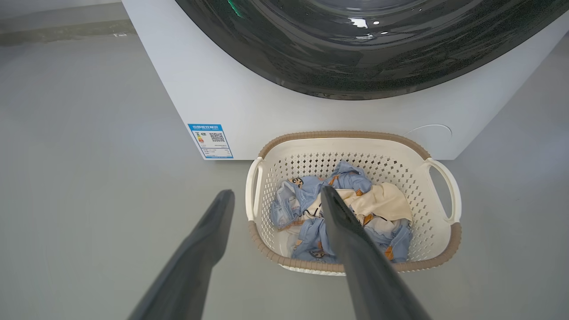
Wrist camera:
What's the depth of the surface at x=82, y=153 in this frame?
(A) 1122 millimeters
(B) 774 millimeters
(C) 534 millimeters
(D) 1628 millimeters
(C) 534 millimeters

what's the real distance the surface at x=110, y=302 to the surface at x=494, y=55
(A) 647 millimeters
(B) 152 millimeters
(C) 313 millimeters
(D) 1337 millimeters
(A) 647 millimeters

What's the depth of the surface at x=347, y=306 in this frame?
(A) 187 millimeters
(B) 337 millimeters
(B) 337 millimeters

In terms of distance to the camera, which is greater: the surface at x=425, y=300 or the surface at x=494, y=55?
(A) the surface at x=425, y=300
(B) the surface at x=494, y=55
(A) the surface at x=425, y=300

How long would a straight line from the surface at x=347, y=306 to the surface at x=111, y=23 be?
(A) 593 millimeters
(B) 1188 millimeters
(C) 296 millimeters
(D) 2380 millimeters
(B) 1188 millimeters

